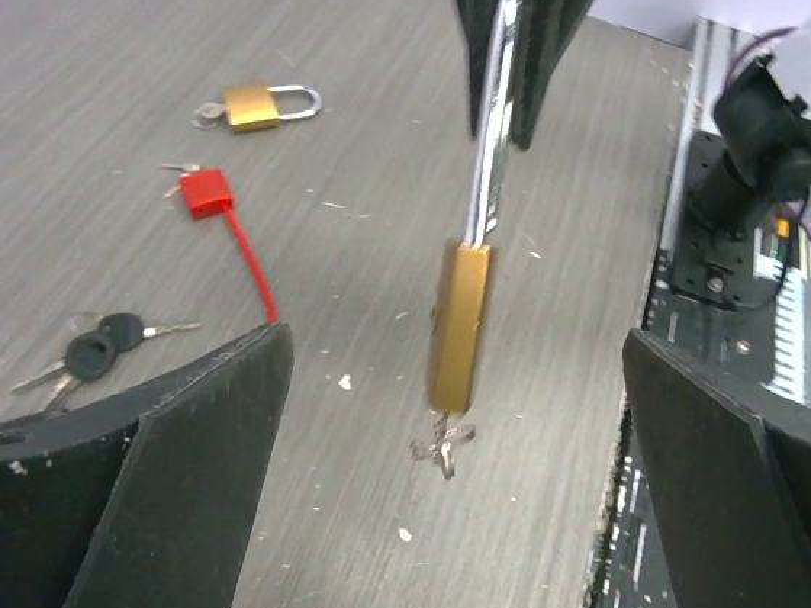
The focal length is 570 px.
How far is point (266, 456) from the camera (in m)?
0.129
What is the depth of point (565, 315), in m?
0.447
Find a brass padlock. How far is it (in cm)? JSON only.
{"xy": [250, 103], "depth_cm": 49.3}
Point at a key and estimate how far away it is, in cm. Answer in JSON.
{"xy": [126, 331], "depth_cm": 38.1}
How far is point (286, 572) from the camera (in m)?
0.329
